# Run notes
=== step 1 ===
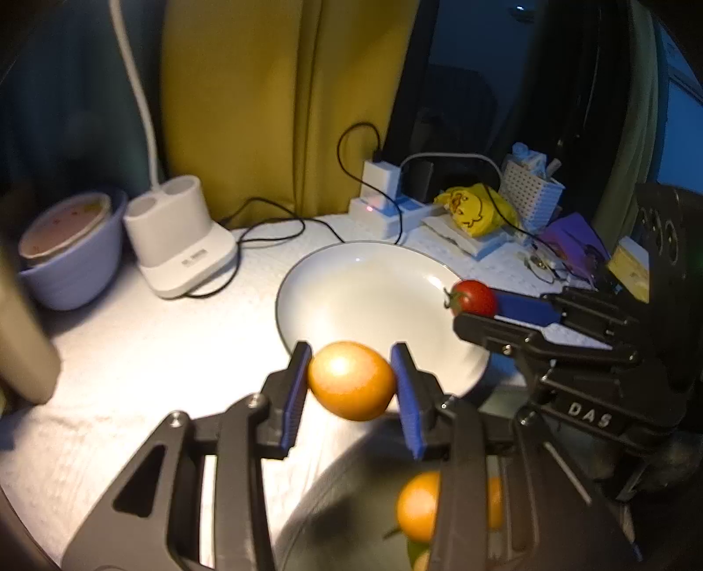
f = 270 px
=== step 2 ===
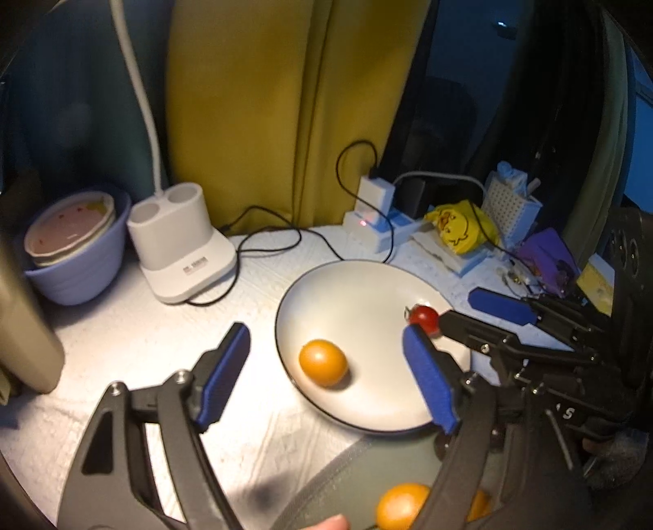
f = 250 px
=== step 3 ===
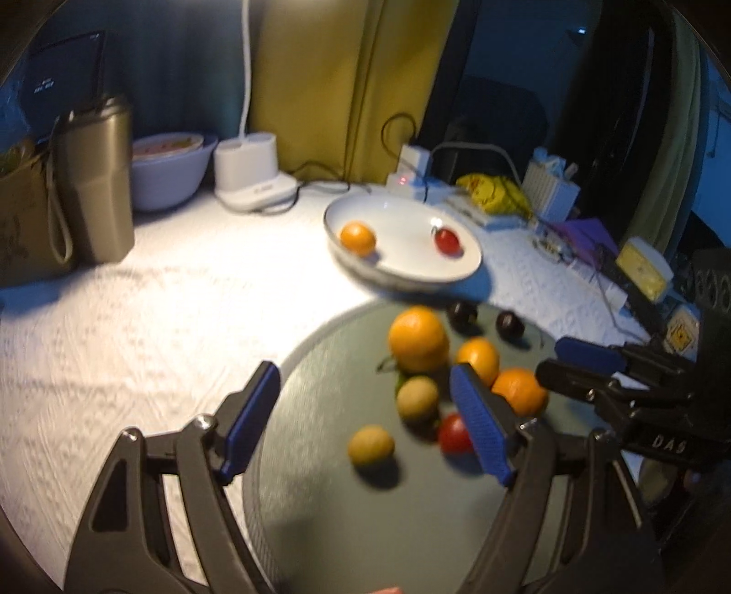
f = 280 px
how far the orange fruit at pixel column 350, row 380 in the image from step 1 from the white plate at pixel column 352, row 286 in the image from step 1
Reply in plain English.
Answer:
The actual distance between the orange fruit at pixel column 350, row 380 in the image from step 1 and the white plate at pixel column 352, row 286 in the image from step 1 is close to 16.1 cm.
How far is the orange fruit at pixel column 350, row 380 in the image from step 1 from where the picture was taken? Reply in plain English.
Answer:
The distance between the lens and the orange fruit at pixel column 350, row 380 in the image from step 1 is 9.7 cm.
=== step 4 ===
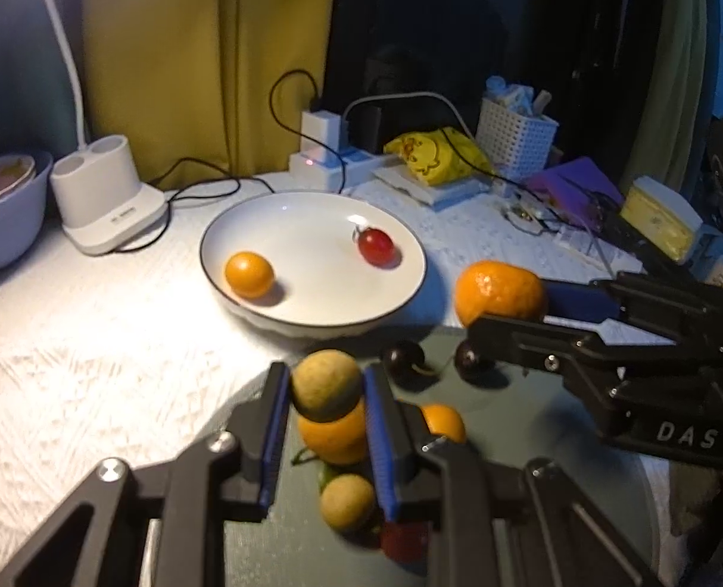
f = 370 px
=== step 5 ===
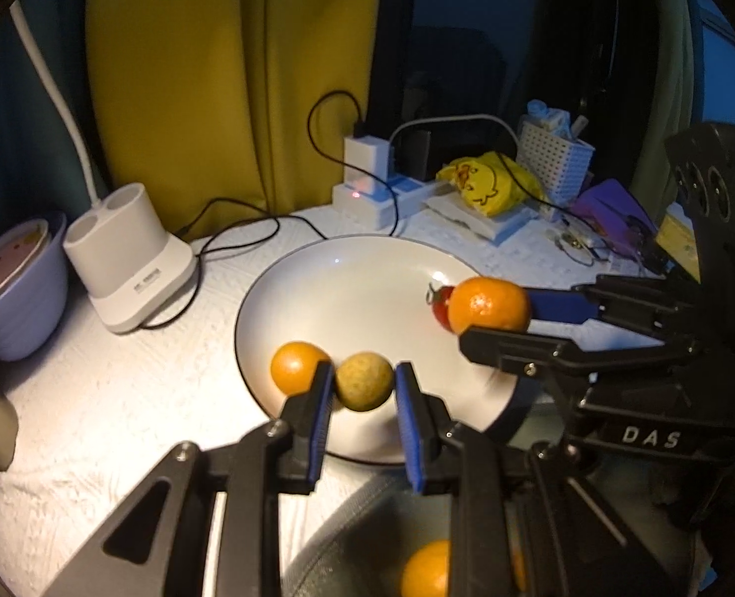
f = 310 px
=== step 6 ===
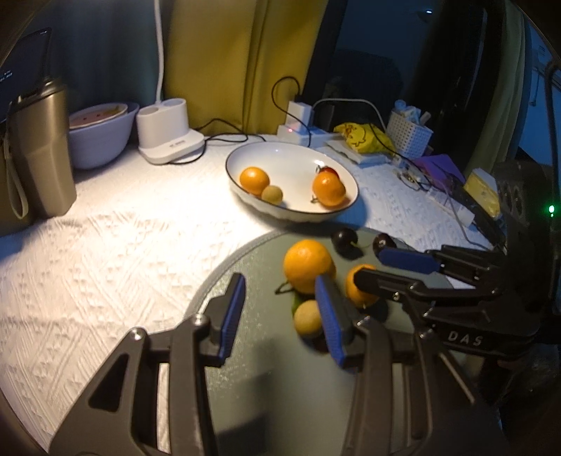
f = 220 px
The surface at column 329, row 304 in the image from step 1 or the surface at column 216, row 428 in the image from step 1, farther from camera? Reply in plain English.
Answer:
For the surface at column 329, row 304 in the image from step 1 versus the surface at column 216, row 428 in the image from step 1, the deeper object is the surface at column 329, row 304 in the image from step 1.
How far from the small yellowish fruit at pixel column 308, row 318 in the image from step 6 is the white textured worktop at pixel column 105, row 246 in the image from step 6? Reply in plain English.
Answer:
Straight-line distance, the white textured worktop at pixel column 105, row 246 in the image from step 6 to the small yellowish fruit at pixel column 308, row 318 in the image from step 6: 19.6 cm.
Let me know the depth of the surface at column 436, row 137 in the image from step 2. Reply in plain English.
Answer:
The camera is separated from the surface at column 436, row 137 in the image from step 2 by 44.3 cm.
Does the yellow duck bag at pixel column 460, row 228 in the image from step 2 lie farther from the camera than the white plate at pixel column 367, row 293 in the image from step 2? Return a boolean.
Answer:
True
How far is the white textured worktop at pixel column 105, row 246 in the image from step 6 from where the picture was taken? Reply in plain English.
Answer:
From where the picture was taken, the white textured worktop at pixel column 105, row 246 in the image from step 6 is about 16.0 cm away.
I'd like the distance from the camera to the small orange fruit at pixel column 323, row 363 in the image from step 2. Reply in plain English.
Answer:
In camera coordinates, the small orange fruit at pixel column 323, row 363 in the image from step 2 has a depth of 16.7 cm.
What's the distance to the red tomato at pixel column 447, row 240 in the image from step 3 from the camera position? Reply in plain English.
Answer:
The distance from the camera to the red tomato at pixel column 447, row 240 in the image from step 3 is 30.4 cm.
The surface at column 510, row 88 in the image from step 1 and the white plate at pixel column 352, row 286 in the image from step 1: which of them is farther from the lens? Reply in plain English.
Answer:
Ranking the surface at column 510, row 88 in the image from step 1 and the white plate at pixel column 352, row 286 in the image from step 1 by depth, the farther comes out as the surface at column 510, row 88 in the image from step 1.
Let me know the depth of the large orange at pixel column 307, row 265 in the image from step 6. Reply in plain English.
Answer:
The large orange at pixel column 307, row 265 in the image from step 6 is at a depth of 15.0 cm.
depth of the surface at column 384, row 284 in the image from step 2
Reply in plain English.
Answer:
The distance from the camera to the surface at column 384, row 284 in the image from step 2 is 26.5 cm.
